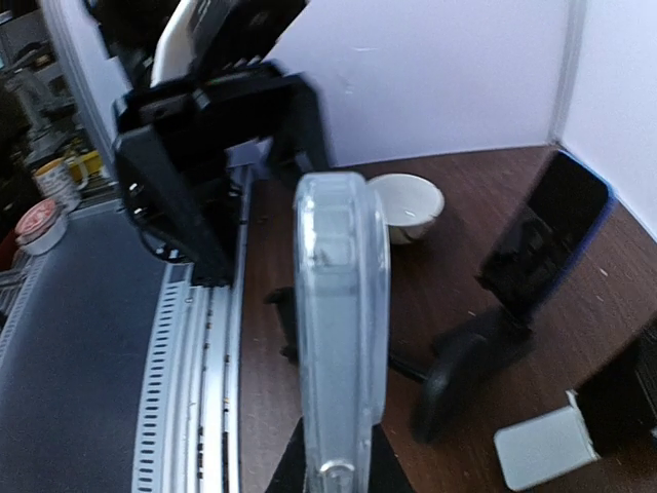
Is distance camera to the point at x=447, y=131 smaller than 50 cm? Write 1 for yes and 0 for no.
0

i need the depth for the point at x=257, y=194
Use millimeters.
627

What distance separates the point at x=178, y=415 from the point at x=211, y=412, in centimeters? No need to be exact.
4

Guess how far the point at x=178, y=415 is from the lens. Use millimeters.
338

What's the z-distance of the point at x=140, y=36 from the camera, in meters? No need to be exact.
0.17

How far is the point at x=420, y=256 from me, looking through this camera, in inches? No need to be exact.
19

